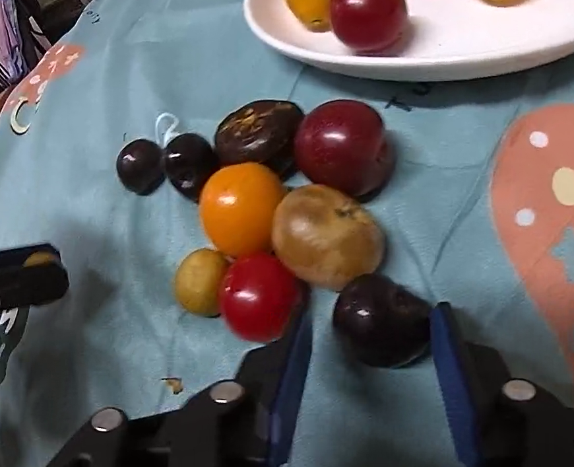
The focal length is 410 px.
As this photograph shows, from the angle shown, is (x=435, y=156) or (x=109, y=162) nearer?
(x=435, y=156)

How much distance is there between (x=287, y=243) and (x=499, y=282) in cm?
7.4

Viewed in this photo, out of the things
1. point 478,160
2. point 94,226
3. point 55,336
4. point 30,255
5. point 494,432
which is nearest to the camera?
point 494,432

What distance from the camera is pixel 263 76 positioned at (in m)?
0.230

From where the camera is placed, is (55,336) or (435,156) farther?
(55,336)

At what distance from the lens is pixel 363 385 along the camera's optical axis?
0.131 metres

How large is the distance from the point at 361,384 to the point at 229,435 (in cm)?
6.9

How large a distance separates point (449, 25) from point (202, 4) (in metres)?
0.233

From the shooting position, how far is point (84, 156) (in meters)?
0.282

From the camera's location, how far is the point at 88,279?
217 mm

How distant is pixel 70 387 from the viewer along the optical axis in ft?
0.614

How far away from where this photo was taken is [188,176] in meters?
0.190

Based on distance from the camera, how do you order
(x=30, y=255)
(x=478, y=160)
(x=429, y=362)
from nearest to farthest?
(x=429, y=362) < (x=478, y=160) < (x=30, y=255)

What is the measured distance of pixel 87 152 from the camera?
282 mm

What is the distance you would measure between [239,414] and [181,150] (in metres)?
0.140

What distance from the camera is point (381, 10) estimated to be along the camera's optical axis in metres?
0.168

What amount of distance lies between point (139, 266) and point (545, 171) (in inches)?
7.65

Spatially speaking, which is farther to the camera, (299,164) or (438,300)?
(299,164)

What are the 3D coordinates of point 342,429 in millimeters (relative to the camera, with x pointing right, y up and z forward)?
(16, -68, 127)

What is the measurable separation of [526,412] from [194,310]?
129 mm

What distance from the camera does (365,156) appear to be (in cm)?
14.6

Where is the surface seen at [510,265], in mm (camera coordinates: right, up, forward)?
(77, -12, 124)

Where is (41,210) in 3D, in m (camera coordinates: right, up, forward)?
(-0.197, 0.015, 0.279)
